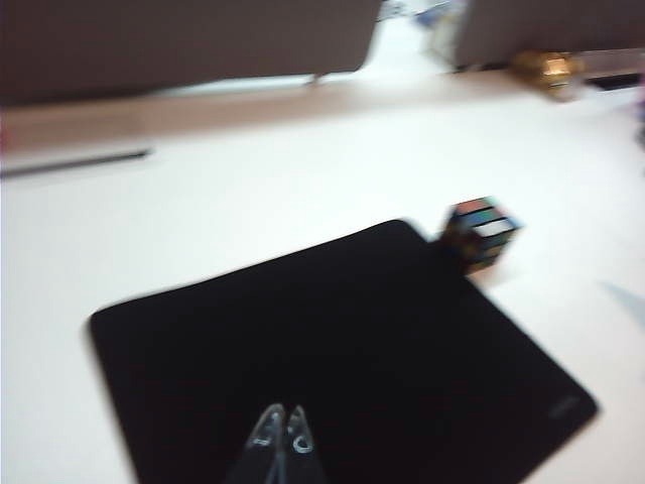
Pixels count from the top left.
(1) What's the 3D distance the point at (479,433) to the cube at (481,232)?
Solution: 0.202 meters
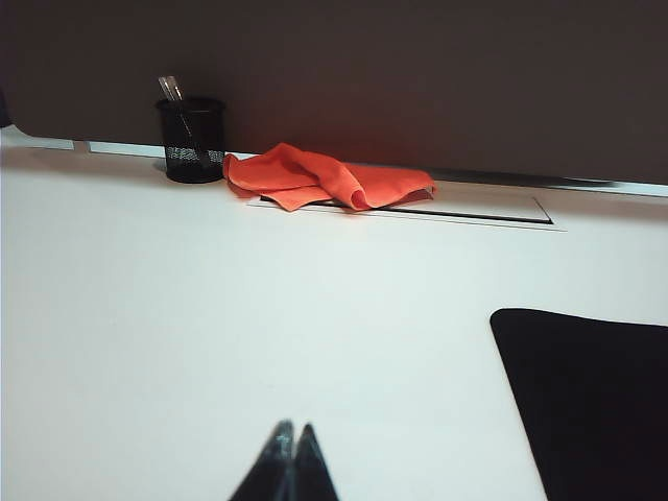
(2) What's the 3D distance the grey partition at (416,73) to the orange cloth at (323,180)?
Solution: 0.192 meters
